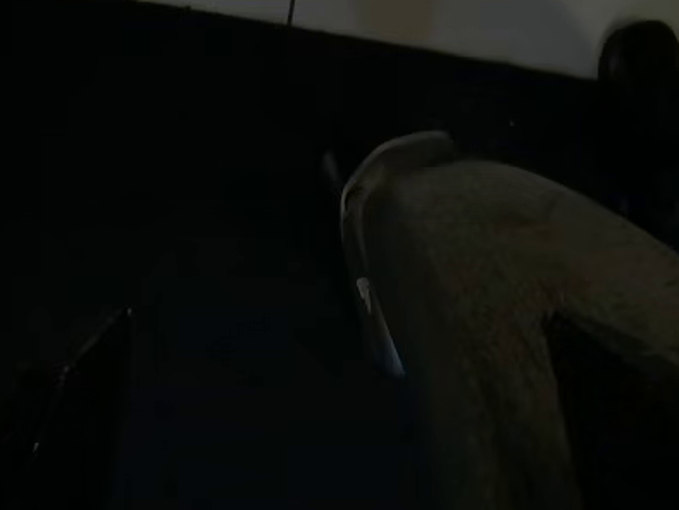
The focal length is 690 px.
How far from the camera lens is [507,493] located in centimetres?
11.0

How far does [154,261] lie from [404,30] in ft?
0.907

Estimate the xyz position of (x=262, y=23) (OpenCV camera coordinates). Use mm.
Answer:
(-62, -185, 546)

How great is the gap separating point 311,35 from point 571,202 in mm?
414

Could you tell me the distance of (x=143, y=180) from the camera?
0.543 meters

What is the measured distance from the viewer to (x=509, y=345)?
0.128m

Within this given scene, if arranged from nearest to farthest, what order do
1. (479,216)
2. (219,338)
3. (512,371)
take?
1. (512,371)
2. (479,216)
3. (219,338)

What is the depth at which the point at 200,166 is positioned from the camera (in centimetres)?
54.9

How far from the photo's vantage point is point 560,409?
107 mm

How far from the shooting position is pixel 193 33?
0.538 meters

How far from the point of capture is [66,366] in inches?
3.37

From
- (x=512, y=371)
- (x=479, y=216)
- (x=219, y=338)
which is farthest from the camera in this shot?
(x=219, y=338)

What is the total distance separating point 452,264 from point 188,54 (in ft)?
1.438

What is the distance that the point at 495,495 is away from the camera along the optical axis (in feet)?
0.366

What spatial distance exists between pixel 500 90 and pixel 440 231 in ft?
1.430

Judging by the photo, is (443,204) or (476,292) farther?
(443,204)

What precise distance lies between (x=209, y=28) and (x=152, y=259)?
19.0 cm

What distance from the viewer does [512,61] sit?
583 millimetres

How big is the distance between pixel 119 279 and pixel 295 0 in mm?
265

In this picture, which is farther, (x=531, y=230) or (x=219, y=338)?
(x=219, y=338)

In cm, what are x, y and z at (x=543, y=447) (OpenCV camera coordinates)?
(3.2, 3.1, 11.2)

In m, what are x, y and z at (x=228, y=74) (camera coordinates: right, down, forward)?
(-0.089, -0.144, 0.546)
